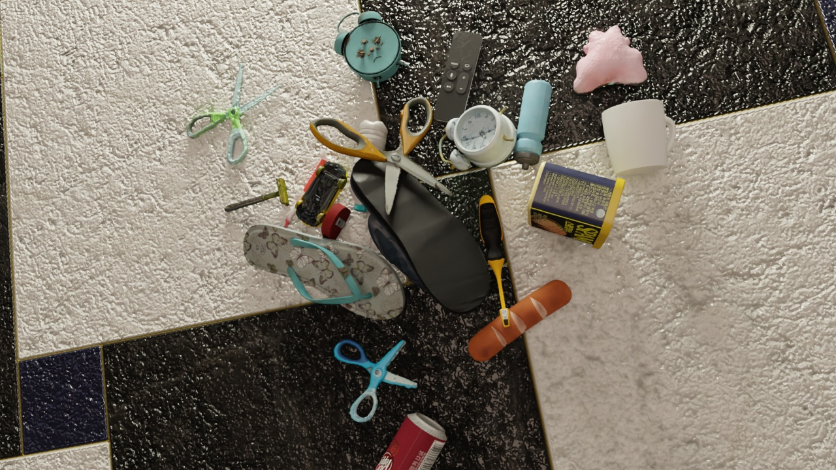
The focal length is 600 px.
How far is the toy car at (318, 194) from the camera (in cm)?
91.1
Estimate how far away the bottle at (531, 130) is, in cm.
87.1
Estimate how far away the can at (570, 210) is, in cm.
79.8
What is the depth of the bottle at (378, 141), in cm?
89.9
